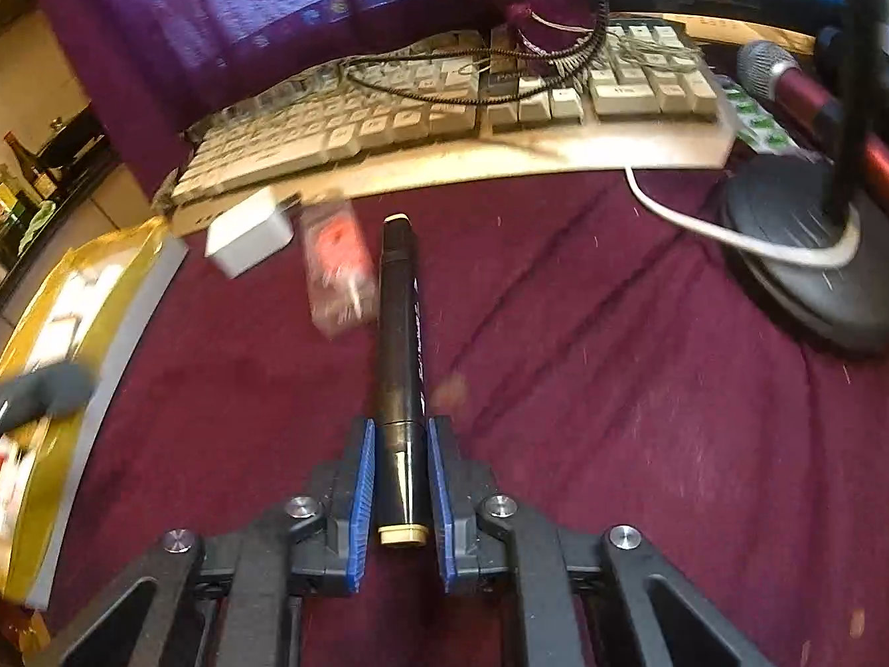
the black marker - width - 1.4 cm
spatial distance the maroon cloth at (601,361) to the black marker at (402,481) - 7.3 cm
